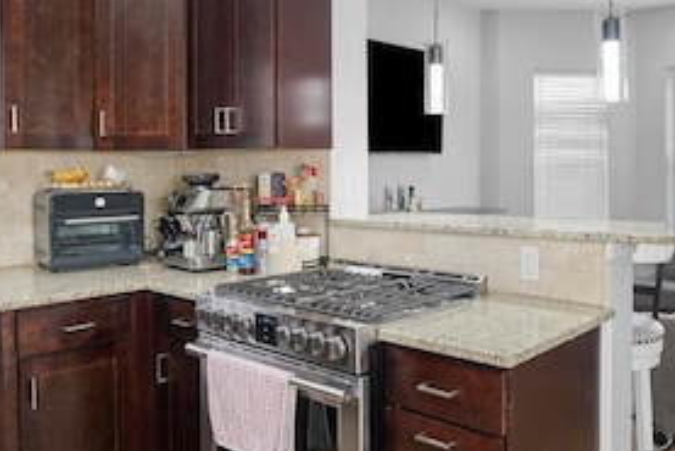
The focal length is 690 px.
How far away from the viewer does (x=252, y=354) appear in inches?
89.4

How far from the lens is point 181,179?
12.1 ft

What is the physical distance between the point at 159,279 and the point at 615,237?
1.80 m

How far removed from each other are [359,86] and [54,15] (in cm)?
131

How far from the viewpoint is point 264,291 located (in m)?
2.41

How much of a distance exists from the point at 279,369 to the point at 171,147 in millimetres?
1387

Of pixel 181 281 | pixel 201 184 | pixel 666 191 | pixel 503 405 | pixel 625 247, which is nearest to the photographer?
pixel 503 405

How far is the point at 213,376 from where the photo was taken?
236cm

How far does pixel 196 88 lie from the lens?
312cm

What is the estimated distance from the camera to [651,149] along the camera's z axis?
6211 mm

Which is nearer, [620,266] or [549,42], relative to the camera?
[620,266]

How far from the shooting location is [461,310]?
2169mm

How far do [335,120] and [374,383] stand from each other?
135 cm

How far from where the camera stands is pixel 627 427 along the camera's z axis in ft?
7.55

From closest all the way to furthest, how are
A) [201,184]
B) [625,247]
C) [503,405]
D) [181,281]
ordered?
[503,405], [625,247], [181,281], [201,184]

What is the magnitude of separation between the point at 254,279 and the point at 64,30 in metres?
1.36

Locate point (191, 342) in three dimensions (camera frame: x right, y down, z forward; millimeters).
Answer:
(-532, 426, 2690)

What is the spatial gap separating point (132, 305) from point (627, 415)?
6.15 feet

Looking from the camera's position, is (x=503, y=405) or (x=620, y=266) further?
(x=620, y=266)

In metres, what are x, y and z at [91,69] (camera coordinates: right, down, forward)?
(-1.05, -0.69, 3.06)

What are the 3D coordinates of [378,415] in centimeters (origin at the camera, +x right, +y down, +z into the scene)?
(13, 53, 201)

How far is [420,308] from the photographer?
2.15m
